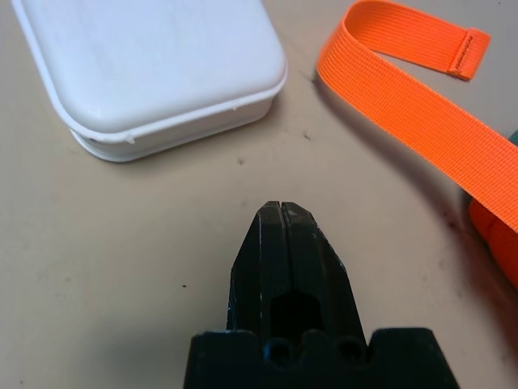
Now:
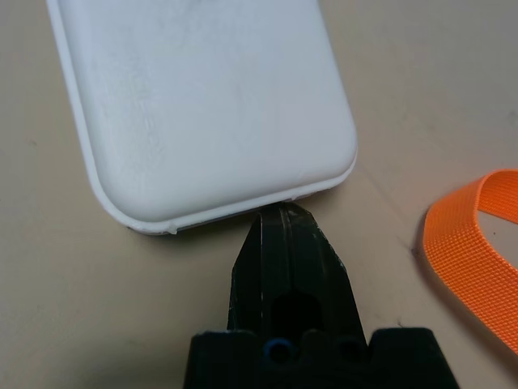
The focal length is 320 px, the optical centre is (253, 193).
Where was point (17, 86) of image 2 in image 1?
out of view
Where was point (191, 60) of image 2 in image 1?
out of view
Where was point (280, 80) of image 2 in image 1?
out of view
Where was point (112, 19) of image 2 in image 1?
out of view
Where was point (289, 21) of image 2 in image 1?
out of view
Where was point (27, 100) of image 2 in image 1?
out of view
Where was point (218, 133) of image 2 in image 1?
out of view
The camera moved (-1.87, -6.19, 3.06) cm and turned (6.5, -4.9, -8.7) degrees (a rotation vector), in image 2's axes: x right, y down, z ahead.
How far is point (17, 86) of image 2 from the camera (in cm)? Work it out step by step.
Same point in image 1: out of view, so can't triangulate
Depth by eye: about 11.2 cm
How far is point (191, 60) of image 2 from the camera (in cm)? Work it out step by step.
Same point in image 1: out of view, so can't triangulate
Depth by eye: about 10.5 cm
